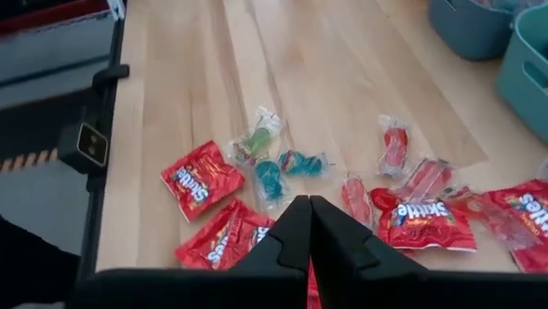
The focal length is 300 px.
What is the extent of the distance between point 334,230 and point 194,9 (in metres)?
0.555

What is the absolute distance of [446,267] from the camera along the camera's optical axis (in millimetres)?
258

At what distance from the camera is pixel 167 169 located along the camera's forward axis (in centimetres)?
35.6

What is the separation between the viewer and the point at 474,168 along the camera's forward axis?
30.0 centimetres

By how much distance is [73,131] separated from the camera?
1.136ft

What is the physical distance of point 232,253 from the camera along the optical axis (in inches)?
10.97

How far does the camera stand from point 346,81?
1.276ft

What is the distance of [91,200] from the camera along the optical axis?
359 millimetres

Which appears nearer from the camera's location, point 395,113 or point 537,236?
point 537,236

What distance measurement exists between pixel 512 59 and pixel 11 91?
2.441 m

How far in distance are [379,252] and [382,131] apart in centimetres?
29.9

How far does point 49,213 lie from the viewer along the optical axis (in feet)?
4.381

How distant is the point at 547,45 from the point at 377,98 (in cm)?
19.0

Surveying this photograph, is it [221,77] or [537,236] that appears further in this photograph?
[221,77]

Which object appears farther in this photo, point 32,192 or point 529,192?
point 32,192

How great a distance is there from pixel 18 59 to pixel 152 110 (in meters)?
2.320

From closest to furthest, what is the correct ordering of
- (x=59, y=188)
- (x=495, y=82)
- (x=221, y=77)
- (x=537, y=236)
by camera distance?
(x=537, y=236) → (x=495, y=82) → (x=221, y=77) → (x=59, y=188)

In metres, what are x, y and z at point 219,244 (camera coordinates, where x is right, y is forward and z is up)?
(-0.053, 0.290, -0.086)

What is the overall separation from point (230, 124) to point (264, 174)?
0.092 meters

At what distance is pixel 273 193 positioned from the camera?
319 millimetres

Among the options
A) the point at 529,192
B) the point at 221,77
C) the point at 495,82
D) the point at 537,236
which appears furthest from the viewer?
the point at 221,77

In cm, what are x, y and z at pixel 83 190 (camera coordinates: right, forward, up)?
(-86.4, 137.2, -16.2)

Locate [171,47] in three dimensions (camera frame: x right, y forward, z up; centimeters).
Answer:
(-16.5, 48.5, 17.2)
